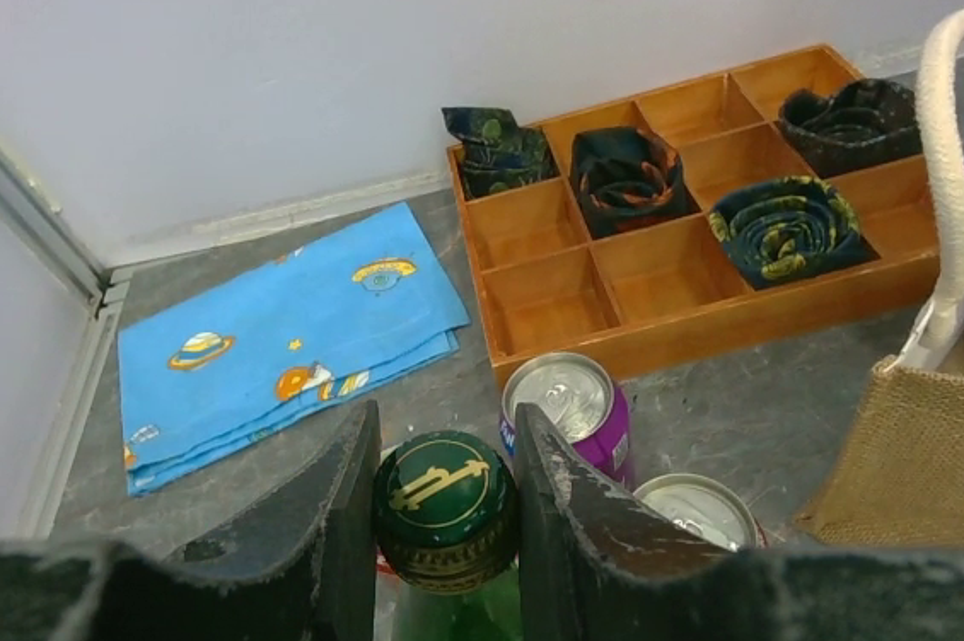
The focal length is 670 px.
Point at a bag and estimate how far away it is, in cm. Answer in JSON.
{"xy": [911, 481], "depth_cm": 29.1}
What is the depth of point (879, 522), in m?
0.327
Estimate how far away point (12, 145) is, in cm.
59.6
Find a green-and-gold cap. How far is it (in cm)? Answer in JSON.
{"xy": [444, 490], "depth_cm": 11.6}
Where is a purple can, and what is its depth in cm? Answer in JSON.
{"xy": [574, 391], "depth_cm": 32.5}
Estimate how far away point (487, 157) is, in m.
0.553
